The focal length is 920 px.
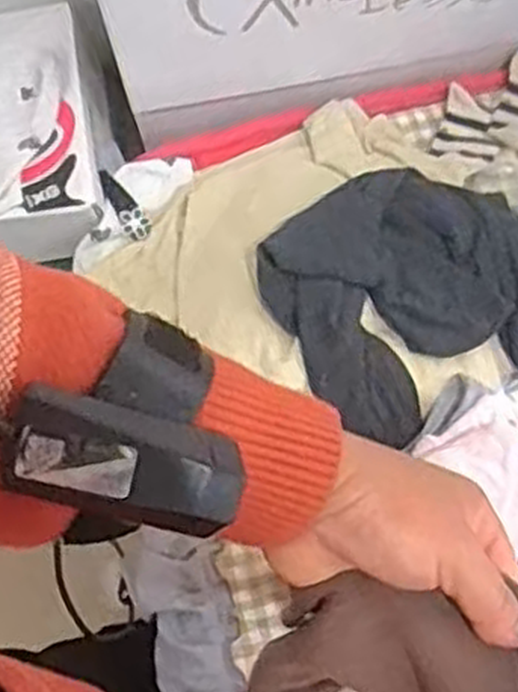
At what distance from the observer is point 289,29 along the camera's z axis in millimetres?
811

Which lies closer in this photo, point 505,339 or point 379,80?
point 505,339

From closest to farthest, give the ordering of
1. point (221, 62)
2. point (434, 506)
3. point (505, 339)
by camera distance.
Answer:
point (434, 506) → point (505, 339) → point (221, 62)

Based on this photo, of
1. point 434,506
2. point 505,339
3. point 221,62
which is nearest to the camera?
point 434,506

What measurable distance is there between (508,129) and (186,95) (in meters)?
0.303

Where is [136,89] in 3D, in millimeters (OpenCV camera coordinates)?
(-112, -235, 856)

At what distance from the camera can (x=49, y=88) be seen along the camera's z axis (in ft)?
2.802

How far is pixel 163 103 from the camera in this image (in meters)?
0.874

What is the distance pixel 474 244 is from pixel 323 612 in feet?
1.568

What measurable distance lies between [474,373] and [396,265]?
0.110m

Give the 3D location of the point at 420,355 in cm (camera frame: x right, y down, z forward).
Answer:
(13.3, 0.8, 75.5)

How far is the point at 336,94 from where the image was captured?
88.6 centimetres

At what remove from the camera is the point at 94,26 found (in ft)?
3.069

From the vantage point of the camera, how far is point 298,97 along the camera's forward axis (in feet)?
2.895

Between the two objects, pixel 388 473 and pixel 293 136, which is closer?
pixel 388 473

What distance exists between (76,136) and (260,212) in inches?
7.13

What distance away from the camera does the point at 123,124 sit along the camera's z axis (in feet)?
3.098

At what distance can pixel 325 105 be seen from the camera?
2.893 ft

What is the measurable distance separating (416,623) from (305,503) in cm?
7.1

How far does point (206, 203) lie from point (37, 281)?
0.548 metres

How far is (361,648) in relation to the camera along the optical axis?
1.250ft

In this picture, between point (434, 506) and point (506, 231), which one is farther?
point (506, 231)

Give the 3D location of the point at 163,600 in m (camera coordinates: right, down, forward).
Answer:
(-0.077, 0.207, 0.751)
